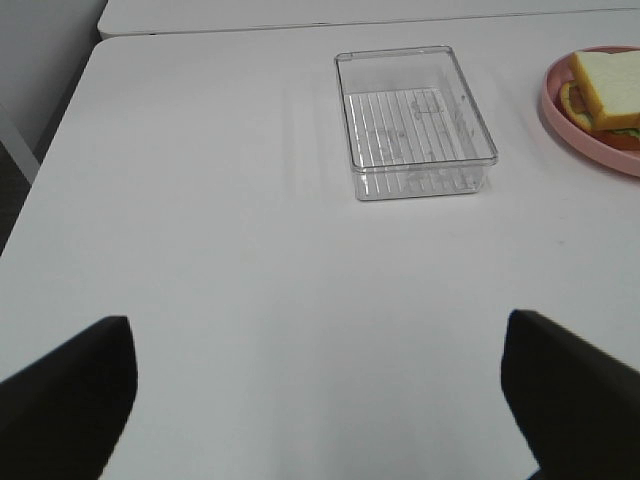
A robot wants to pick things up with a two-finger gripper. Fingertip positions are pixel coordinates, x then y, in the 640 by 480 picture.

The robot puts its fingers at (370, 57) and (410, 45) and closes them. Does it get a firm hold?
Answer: No

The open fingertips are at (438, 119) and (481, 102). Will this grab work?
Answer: Yes

